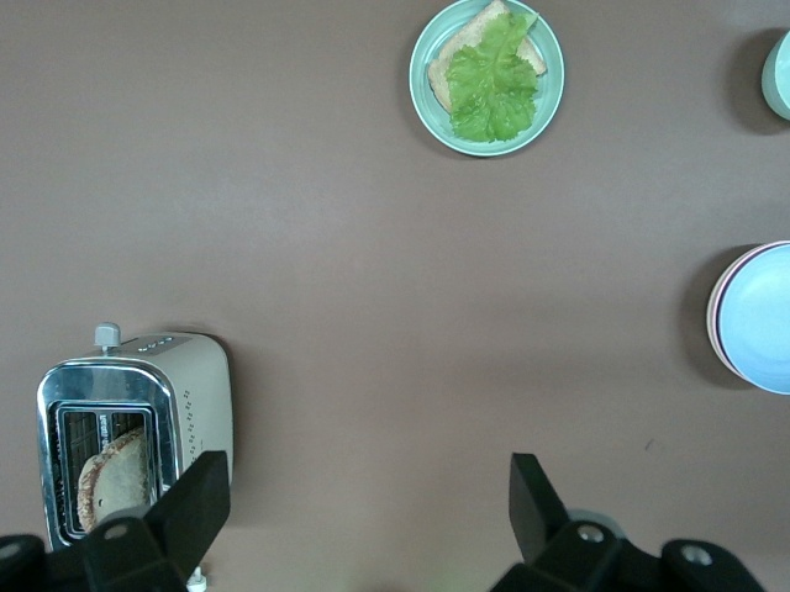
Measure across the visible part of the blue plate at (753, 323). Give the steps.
True size: about 16.6 cm
Edges: (753, 258), (753, 382)
Size in pixels = 382 - 258 = 124 px
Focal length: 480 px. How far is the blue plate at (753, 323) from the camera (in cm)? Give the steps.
Distance = focal length * true size / size in pixels = 480 * 16.6 / 124 = 64.3 cm
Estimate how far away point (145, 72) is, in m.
0.632
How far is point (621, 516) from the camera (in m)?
0.700
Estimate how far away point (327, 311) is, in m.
0.669
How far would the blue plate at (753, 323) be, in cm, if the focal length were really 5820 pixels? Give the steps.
Distance = focal length * true size / size in pixels = 5820 * 16.6 / 124 = 779.1 cm
